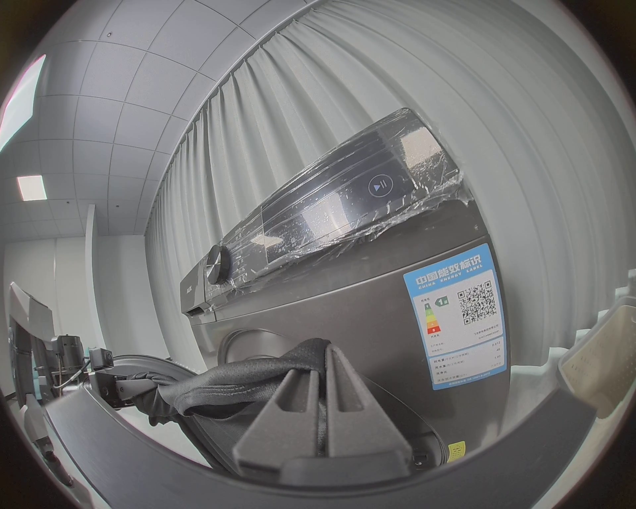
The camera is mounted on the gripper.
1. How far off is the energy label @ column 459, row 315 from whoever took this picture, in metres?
0.10 m
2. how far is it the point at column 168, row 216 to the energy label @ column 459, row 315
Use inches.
111 in
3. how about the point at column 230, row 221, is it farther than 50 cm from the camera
yes
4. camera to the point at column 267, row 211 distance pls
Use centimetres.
19 cm
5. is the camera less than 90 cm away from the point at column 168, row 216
no
